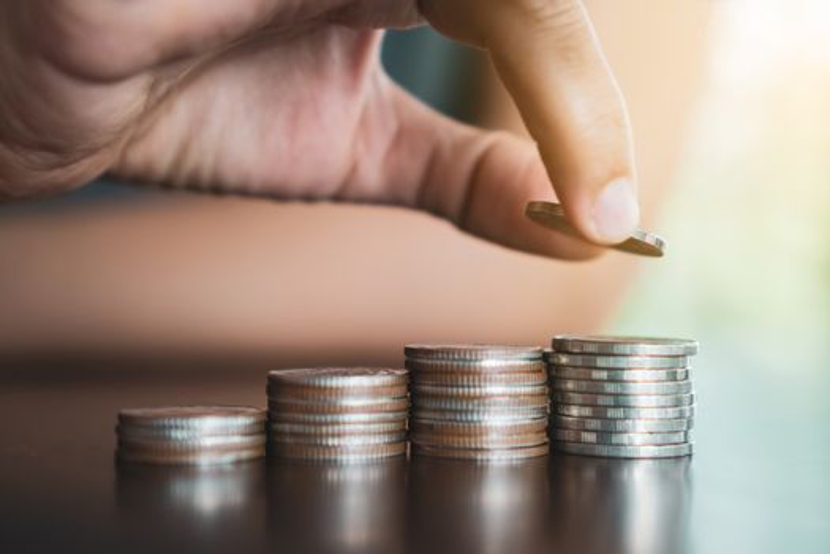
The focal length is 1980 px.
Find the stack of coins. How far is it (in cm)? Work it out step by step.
Location: (622, 396)
Edge pixels: (550, 387), (693, 404)
Span in the image = sqrt((693 - 550)^2 + (404 - 387)^2) = 144 px
Physical span: about 2.4 cm
Distance = focal length * physical span / span in the image = 1980 * 2.4 / 144 = 33.0 cm
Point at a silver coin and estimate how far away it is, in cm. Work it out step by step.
Location: (623, 345)
Edge pixels: (550, 342), (697, 347)
Span in the image = sqrt((697 - 550)^2 + (347 - 342)^2) = 147 px
Physical span: about 2.5 cm
Distance = focal length * physical span / span in the image = 1980 * 2.5 / 147 = 33.7 cm
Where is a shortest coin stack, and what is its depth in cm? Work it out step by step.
Location: (192, 434)
Edge pixels: (119, 436), (264, 432)
Span in the image = sqrt((264 - 119)^2 + (436 - 432)^2) = 145 px
Physical span: about 2.3 cm
Distance = focal length * physical span / span in the image = 1980 * 2.3 / 145 = 31.4 cm
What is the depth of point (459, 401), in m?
0.327
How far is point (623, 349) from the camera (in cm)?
33.3
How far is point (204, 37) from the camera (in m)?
0.335
